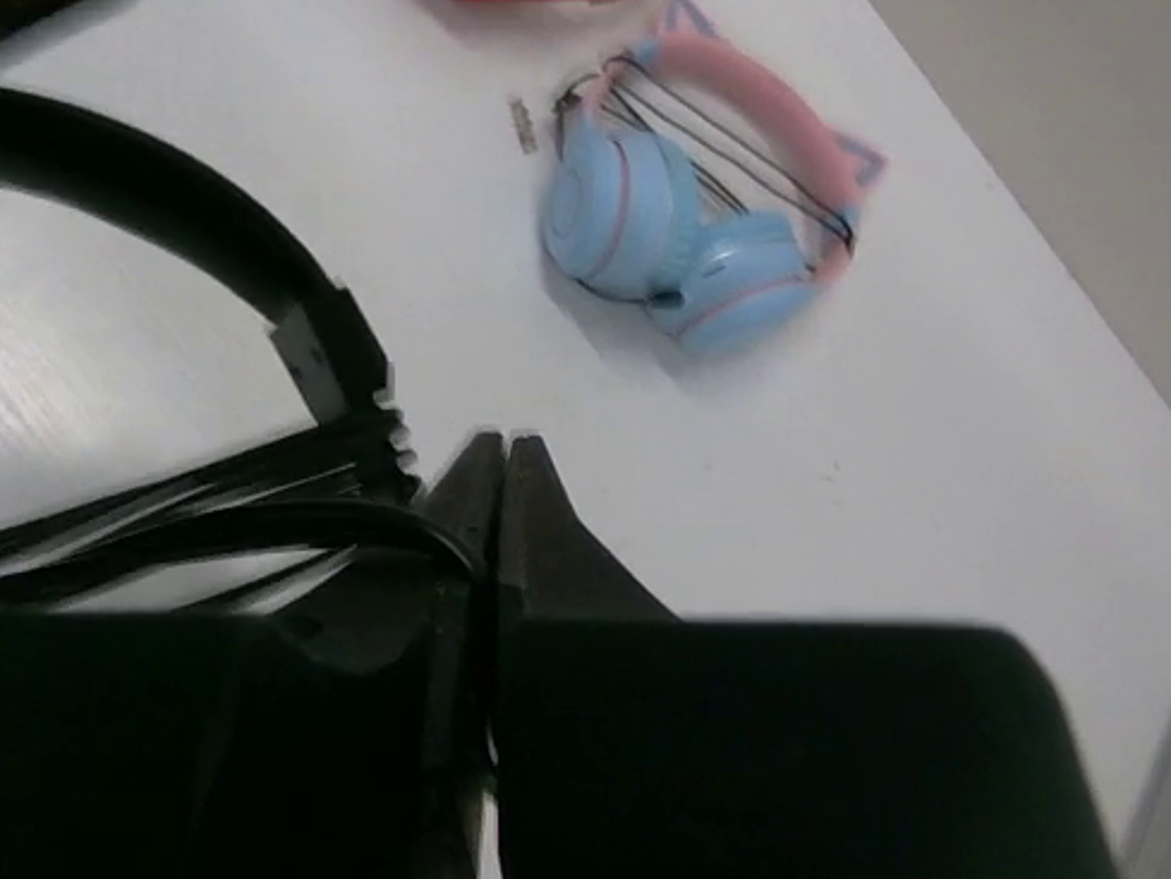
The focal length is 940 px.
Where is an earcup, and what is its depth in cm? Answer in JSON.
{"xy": [745, 283], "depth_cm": 45.0}
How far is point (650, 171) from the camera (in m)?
0.436
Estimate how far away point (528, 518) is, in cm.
10.2
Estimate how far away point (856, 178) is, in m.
0.557
